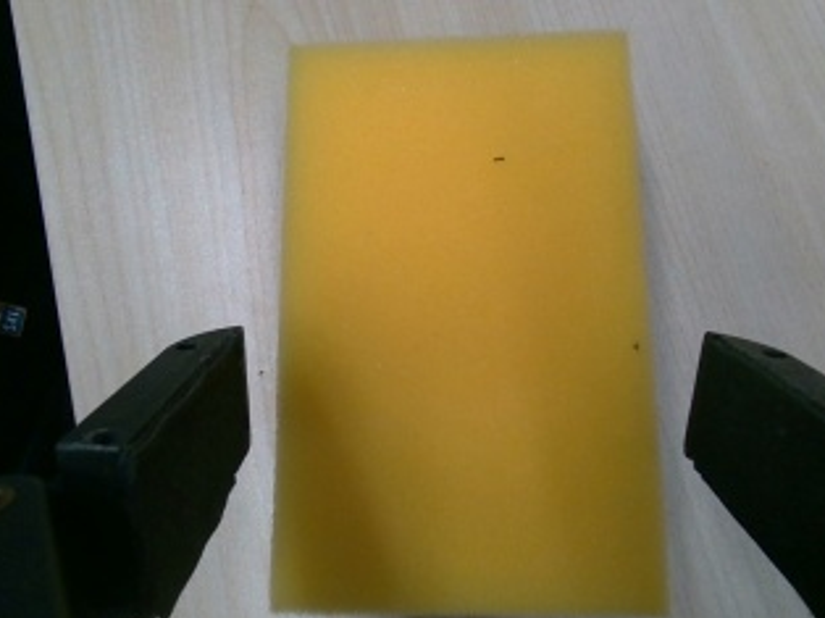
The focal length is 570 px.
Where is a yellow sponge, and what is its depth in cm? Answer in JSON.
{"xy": [468, 472], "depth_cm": 10.2}
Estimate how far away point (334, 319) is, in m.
0.11
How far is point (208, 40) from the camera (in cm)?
15.5
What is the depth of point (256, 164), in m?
0.15
